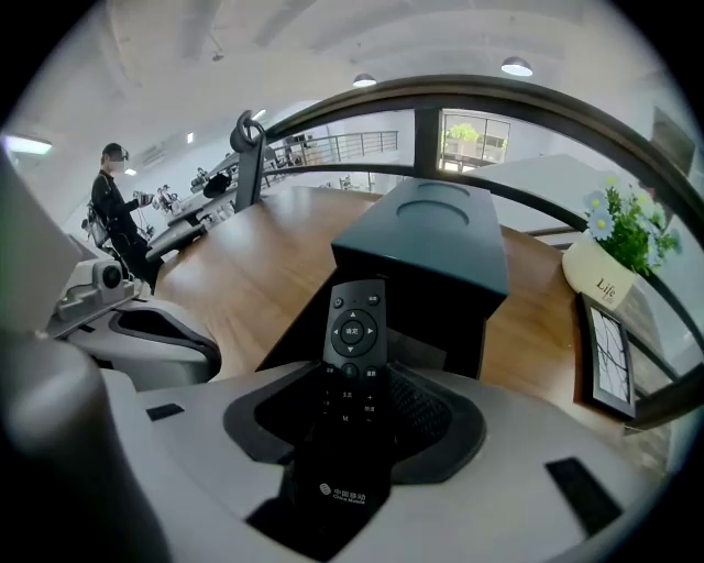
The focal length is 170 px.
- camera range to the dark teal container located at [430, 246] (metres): 0.13
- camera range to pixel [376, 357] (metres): 0.10
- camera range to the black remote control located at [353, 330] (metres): 0.10
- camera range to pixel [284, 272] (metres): 0.24
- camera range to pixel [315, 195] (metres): 0.47
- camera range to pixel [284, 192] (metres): 0.56
